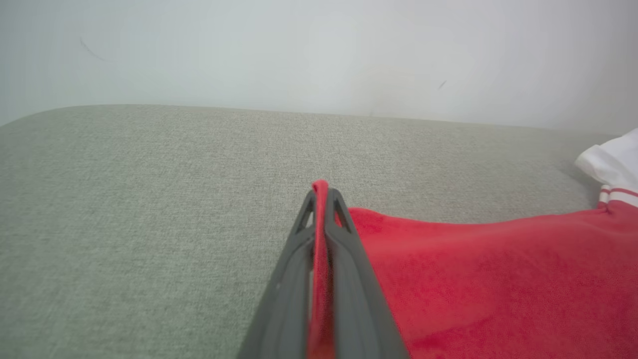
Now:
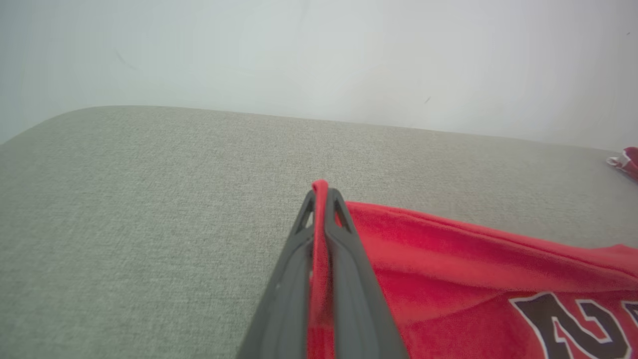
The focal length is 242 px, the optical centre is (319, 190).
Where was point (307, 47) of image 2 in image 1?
[304, 28]
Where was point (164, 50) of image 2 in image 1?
[137, 35]
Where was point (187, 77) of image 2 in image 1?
[166, 66]
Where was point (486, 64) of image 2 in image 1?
[510, 45]
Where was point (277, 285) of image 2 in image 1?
on the gripper
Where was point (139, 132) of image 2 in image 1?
[97, 141]
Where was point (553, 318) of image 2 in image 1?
out of view
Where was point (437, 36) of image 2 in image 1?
[456, 12]
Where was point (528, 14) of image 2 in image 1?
out of view
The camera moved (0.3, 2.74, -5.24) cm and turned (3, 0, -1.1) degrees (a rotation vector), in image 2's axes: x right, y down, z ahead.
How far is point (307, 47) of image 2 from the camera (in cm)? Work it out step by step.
Match in image 1: (304, 28)
Lens distortion: small
With the camera's turn undone = (304, 28) rotated by (-3, 0, 1.1) degrees = (307, 45)
Parallax in y = 45 - 47 = -2 px, too small to triangulate
Depth by eye ~ 42.0 cm
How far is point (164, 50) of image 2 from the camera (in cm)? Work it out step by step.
Match in image 1: (137, 35)
Lens distortion: too large to triangulate
Depth by eye ~ 40.1 cm
